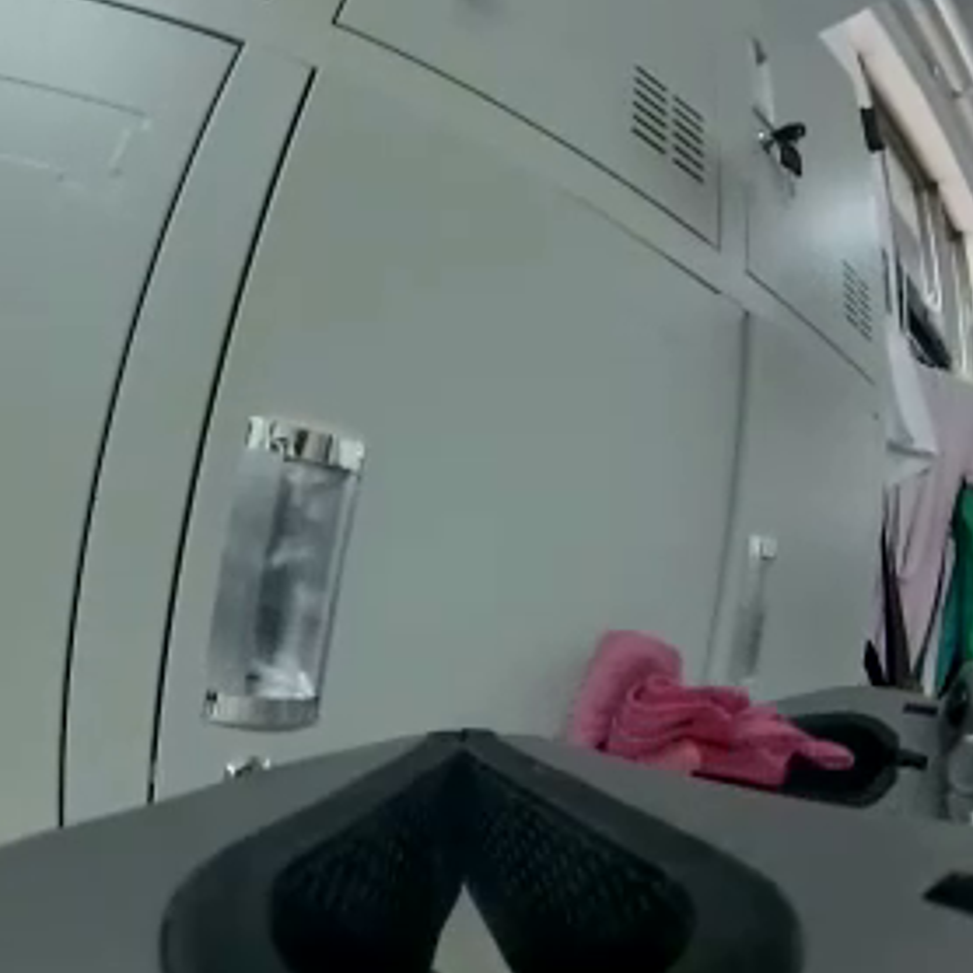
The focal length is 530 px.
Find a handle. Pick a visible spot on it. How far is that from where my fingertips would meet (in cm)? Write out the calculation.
Where the fingertips would meet: pixel (485, 728), depth ≈ 11.0 cm
Handle: pixel (285, 572), depth ≈ 18.0 cm
Ahead = object depth - fingertip depth = 18.0 - 11.0 = 7.0 cm
Right of the fingertips ≈ -6.6 cm
Down from the fingertips ≈ -2.3 cm
Distance = √(ahead² + right² + down²) = √(7.0² + (-6.6)² + (-2.3)²) = 9.9 cm
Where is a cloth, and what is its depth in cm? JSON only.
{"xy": [687, 715], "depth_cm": 17.8}
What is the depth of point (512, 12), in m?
0.227
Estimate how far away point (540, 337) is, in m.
0.232
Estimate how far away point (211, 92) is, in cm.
16.2
